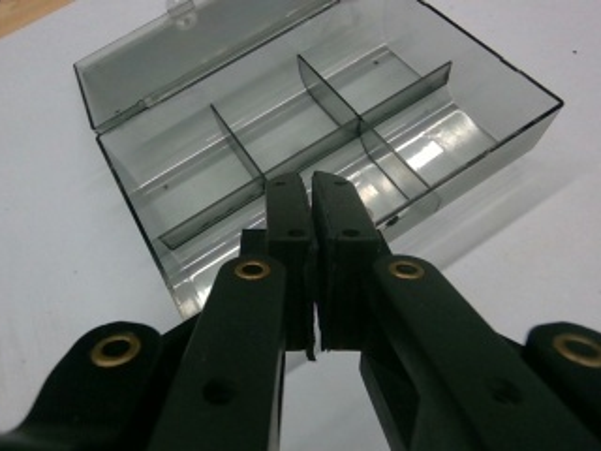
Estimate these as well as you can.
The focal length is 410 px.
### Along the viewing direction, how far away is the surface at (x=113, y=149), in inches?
Roughly 8.5 inches

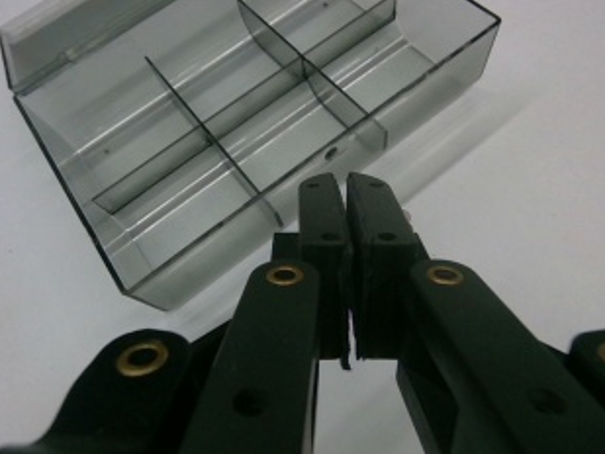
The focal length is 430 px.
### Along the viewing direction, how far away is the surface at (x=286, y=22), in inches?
Roughly 9.9 inches

